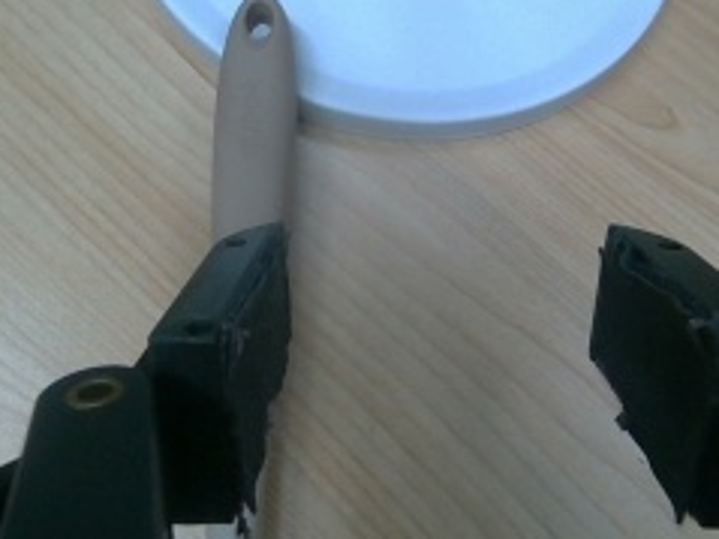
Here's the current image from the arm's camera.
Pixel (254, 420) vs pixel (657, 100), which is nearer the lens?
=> Pixel (254, 420).
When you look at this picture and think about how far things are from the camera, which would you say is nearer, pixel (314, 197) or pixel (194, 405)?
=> Pixel (194, 405).
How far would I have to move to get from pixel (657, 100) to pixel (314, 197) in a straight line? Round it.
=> 13 cm.
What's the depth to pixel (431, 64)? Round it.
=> 22 cm.
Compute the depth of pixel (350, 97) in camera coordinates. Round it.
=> 21 cm.
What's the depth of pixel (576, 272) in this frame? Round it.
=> 21 cm.
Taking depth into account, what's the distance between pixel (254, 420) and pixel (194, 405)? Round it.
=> 1 cm.
